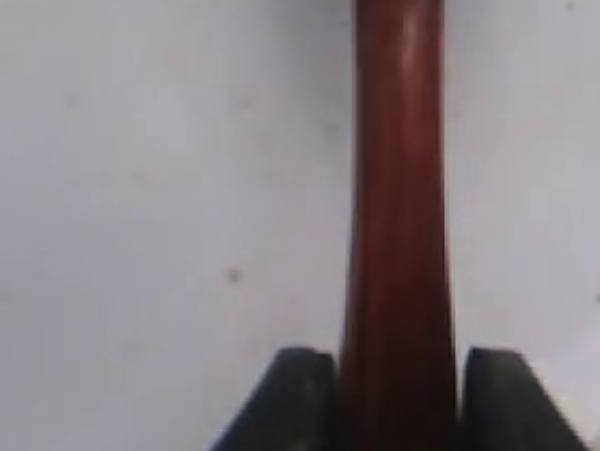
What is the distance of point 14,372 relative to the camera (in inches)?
5.75

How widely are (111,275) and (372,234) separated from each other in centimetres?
5.8

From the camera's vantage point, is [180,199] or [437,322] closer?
[437,322]

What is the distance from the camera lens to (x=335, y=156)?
6.57 inches

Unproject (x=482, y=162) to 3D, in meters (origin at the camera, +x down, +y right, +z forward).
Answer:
(-0.011, 0.032, 0.186)

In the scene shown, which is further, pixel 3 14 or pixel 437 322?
pixel 3 14

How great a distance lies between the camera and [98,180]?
0.478 ft

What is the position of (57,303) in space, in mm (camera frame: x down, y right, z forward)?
(10, -32, 147)

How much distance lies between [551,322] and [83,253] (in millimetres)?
99

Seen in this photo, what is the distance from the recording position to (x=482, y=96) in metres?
0.182

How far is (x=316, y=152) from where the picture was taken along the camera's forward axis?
16.5cm

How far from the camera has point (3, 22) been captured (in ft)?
0.438

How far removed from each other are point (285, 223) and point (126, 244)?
2.6 centimetres

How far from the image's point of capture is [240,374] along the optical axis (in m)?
0.167

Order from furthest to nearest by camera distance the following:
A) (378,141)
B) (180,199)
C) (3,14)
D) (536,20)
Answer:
(536,20) > (180,199) > (3,14) > (378,141)

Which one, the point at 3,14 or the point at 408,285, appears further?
the point at 3,14

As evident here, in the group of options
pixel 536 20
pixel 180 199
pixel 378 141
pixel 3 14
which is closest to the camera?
pixel 378 141

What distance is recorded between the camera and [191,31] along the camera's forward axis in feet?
0.485

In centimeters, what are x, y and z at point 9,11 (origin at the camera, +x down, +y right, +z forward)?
(-2.6, -3.5, 13.4)

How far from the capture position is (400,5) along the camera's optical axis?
0.317 feet

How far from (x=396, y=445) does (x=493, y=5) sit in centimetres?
9.8

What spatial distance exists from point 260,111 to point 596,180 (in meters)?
0.080
